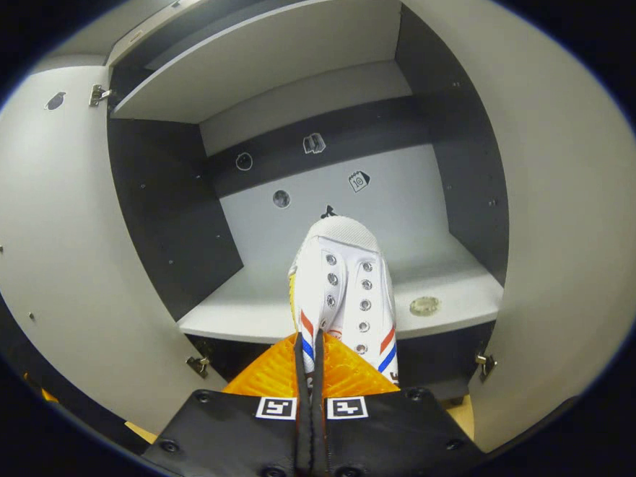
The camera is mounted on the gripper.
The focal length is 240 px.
If you measured straight from the point at (238,327) to the bare shelf at (236,317) with a ruler, what would you get?
Answer:
31 mm
The bare shelf at (236,317): more than 700 mm from the lens or not?
Answer:
No
Could you tell me how far apart the shoe at (343,288) and the point at (146,130) really are?
Answer:
464 mm
how far away is the point at (180,358) from the camera in this shot
Answer:
285 mm
